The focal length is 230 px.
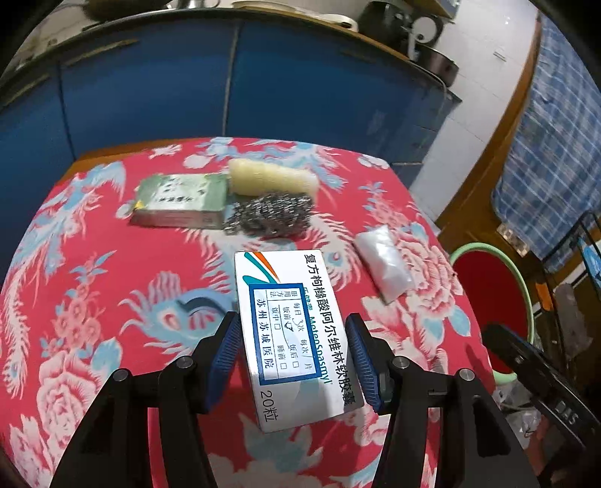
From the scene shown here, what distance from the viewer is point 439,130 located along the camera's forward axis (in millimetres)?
1037

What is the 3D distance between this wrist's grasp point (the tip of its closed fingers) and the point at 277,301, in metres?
0.027

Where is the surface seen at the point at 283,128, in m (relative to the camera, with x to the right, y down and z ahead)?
(-0.036, -0.367, 0.591)

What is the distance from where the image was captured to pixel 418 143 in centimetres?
102.3

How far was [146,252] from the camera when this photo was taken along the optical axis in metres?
0.178

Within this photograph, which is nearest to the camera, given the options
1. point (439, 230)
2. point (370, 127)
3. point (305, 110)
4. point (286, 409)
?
point (286, 409)

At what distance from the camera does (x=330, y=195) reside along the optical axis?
27.6 cm

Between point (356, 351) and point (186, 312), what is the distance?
124 mm

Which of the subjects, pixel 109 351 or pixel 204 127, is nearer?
pixel 109 351

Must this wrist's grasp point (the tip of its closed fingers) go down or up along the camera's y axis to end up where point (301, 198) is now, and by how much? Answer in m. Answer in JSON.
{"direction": "up", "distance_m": 0.085}

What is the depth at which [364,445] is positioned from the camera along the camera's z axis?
118 mm

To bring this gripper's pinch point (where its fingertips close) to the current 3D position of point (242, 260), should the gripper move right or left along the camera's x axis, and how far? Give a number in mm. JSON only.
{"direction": "left", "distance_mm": 27}

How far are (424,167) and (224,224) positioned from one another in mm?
1471

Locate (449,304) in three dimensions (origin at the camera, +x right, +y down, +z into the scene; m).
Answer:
(0.167, 0.051, 0.209)

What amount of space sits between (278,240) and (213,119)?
1.435 feet

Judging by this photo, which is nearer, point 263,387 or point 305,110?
point 263,387

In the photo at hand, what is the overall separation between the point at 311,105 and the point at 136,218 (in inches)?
23.04

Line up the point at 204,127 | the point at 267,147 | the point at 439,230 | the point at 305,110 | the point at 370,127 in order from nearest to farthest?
the point at 267,147 → the point at 204,127 → the point at 305,110 → the point at 370,127 → the point at 439,230

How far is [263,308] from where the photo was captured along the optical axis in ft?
0.345

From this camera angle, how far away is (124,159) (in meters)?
0.253

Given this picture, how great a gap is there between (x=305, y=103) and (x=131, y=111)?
0.458 metres

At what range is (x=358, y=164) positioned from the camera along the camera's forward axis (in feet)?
1.145

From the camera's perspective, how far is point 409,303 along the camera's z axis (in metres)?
0.199

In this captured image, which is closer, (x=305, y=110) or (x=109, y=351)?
(x=109, y=351)

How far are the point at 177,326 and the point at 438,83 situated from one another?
1.252m

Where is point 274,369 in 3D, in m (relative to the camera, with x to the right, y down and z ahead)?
(-0.009, 0.048, 0.091)

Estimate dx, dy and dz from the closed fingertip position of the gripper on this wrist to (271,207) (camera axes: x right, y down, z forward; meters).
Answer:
(-0.020, -0.076, 0.060)
